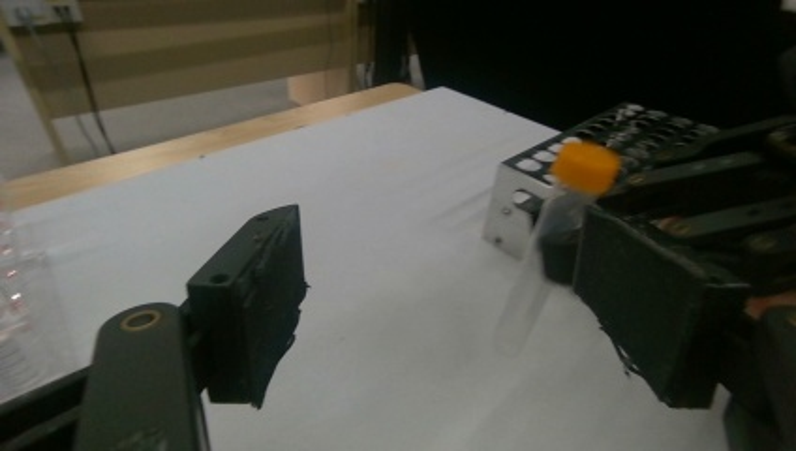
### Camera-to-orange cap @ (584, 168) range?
~14.0 centimeters

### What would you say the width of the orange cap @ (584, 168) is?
~2.0 centimeters

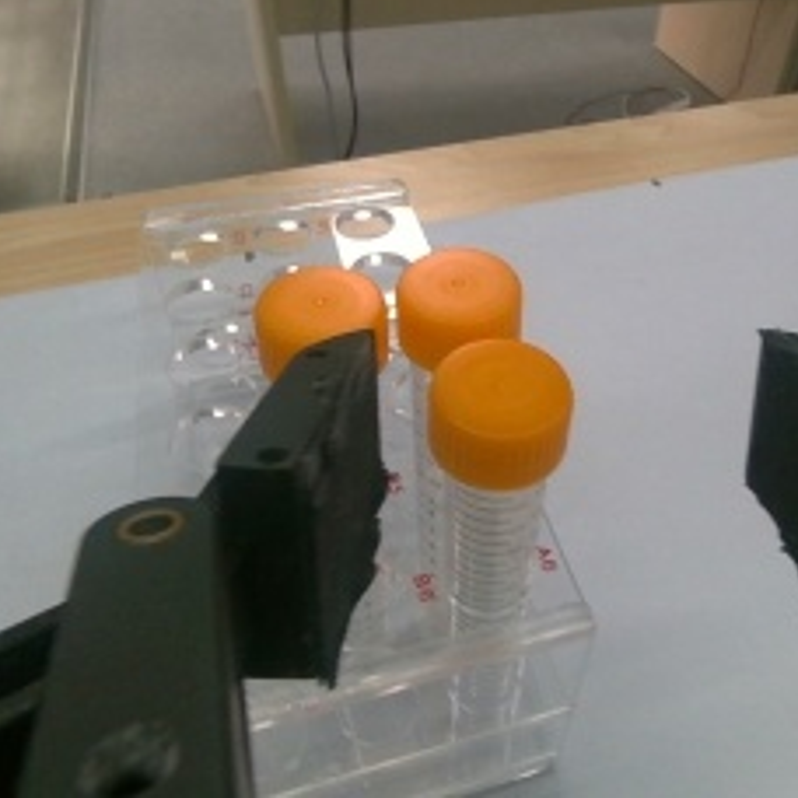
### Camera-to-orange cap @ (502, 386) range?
~10.7 centimeters

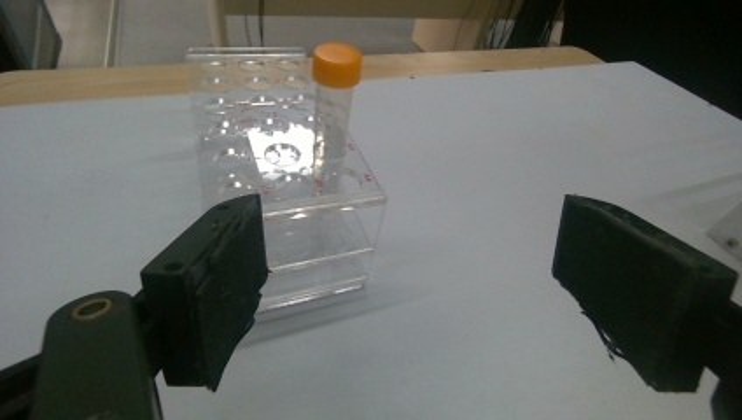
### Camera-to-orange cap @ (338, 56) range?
~15.7 centimeters

